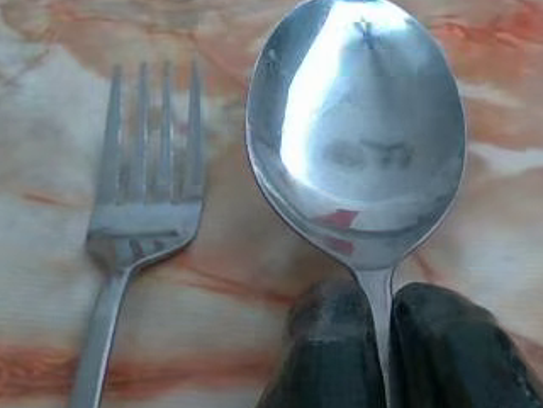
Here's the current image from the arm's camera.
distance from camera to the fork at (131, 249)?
The image puts the fork at (131, 249) at a depth of 13.9 cm.
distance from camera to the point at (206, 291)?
The image puts the point at (206, 291) at a depth of 13.0 cm.
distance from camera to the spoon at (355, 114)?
The image puts the spoon at (355, 114) at a depth of 12.8 cm.
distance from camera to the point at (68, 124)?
The image puts the point at (68, 124) at a depth of 17.7 cm.
